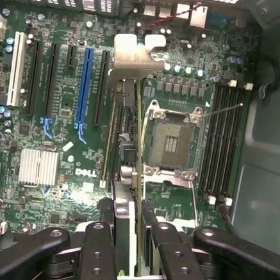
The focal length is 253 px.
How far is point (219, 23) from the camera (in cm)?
30.6
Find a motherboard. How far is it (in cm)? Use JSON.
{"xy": [59, 138], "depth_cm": 31.1}
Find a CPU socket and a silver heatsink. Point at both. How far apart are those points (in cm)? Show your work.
CPU socket: at (172, 142), depth ≈ 31.5 cm
Silver heatsink: at (37, 166), depth ≈ 30.4 cm
Difference in the image plane ≈ 16.6 cm
Depth difference = 31.5 − 30.4 = 1.1 cm
Distance = √(difference in the image plane² + depth difference²) = √(16.6² + 1.1²) = 16.6 cm
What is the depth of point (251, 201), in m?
0.289
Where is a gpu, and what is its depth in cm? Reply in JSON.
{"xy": [128, 120], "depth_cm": 31.0}
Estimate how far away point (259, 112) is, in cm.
30.5
